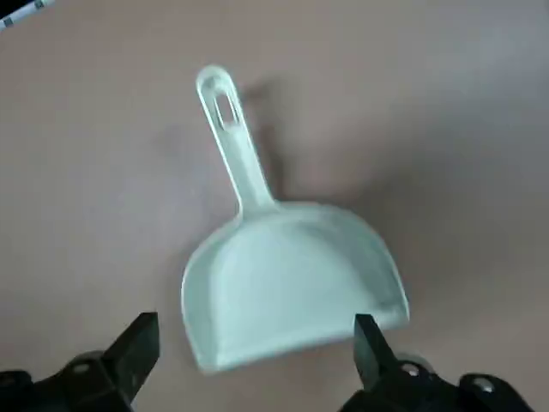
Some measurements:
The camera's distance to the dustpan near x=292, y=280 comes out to 37.3 centimeters.
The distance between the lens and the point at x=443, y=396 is 9.2 centimeters.
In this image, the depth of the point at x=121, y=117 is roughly 36.3 centimeters.
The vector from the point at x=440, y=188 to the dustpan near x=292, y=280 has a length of 19.0 centimeters.
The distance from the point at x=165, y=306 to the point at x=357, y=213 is 24.3 centimeters.
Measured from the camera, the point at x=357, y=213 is 36.3 centimeters away.
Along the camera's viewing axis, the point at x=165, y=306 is 38.3 centimeters out.
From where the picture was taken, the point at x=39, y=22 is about 35.6 centimeters away.
